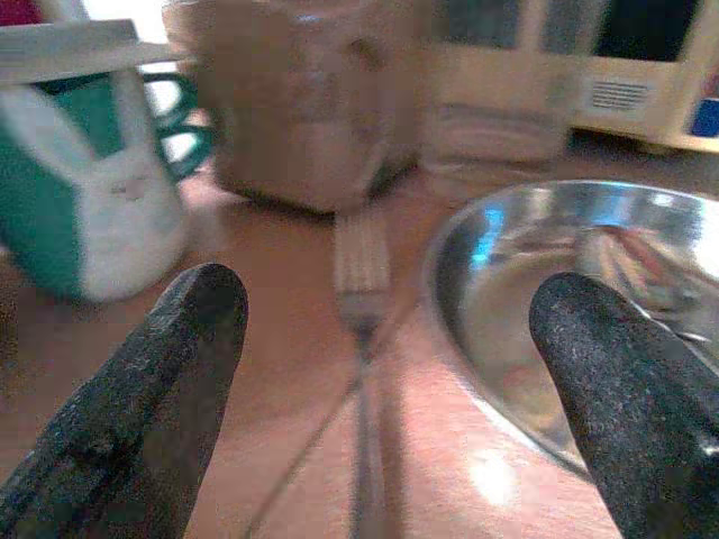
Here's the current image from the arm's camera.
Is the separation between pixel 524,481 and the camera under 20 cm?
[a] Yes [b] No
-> a
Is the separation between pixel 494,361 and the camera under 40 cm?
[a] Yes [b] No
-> a
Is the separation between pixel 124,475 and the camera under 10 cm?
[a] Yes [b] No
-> a
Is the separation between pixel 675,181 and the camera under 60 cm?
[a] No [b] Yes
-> b
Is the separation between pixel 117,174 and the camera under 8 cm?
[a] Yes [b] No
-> b
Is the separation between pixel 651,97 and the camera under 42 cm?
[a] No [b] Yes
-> b
